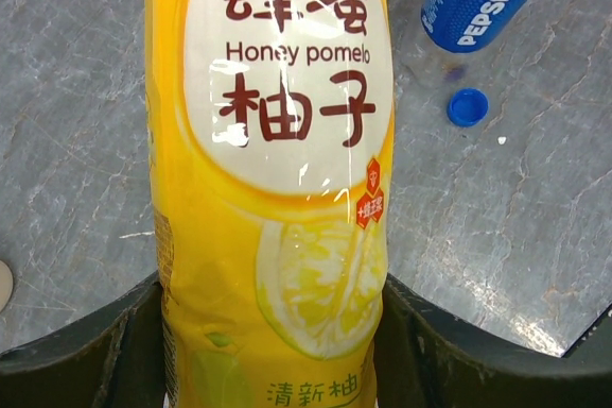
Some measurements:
The blue cap width?
1: 63 mm
2: 18 mm
3: 10 mm
4: 34 mm
Answer: 4
How far apart are the yellow-orange juice bottle near column 268, row 82 and the blue cap near column 469, row 104 in real space, point to point?
1: 558 mm
2: 192 mm
3: 327 mm
4: 112 mm
Answer: 3
the blue cap vs the yellow-orange juice bottle, which is further away
1: the yellow-orange juice bottle
2: the blue cap
Answer: 2
